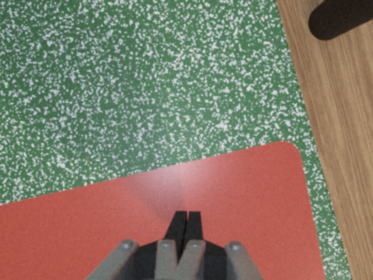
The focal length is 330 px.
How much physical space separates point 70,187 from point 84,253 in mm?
38

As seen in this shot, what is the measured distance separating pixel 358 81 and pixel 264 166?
0.780 meters

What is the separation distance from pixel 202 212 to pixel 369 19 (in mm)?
597

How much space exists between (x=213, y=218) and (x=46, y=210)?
0.093 meters

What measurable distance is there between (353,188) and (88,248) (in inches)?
33.12

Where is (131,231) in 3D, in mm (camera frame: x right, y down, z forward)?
(-30, 51, 182)

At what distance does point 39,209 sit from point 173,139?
84mm

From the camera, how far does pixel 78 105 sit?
0.176 m

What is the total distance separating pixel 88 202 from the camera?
0.597 feet

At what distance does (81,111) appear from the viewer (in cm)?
17.6

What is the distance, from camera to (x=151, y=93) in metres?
0.173

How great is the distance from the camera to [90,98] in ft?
0.575

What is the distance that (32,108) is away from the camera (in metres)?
0.178

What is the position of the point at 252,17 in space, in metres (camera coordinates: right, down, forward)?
(0.034, -0.062, 0.165)

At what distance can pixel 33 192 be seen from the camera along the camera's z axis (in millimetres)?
183

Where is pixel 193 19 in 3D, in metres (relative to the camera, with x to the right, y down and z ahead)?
(0.004, -0.062, 0.167)

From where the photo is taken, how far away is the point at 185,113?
173 millimetres

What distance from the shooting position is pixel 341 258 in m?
0.177
